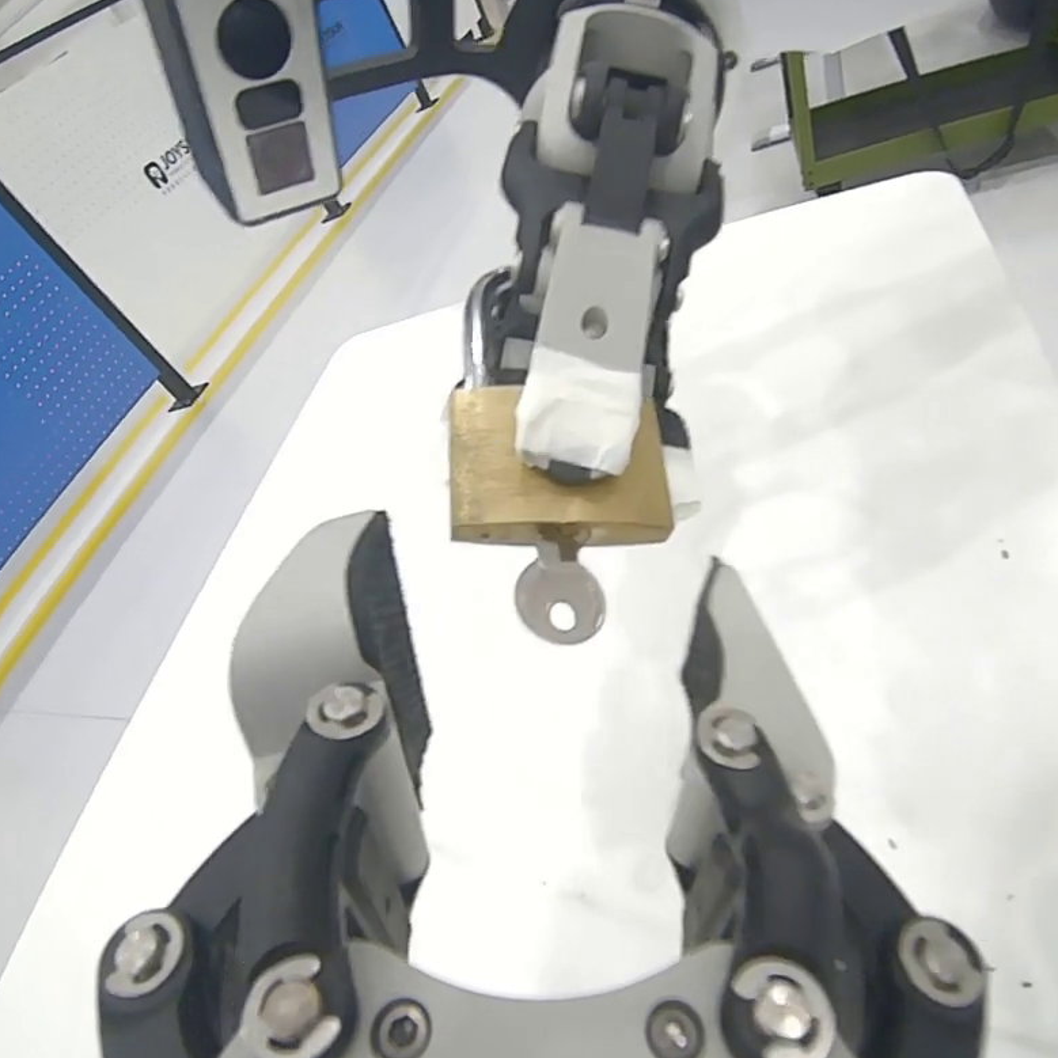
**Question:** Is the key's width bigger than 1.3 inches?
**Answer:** no

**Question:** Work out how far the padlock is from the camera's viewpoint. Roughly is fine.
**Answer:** about 5 inches

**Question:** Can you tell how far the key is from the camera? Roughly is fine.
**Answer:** about 6 inches

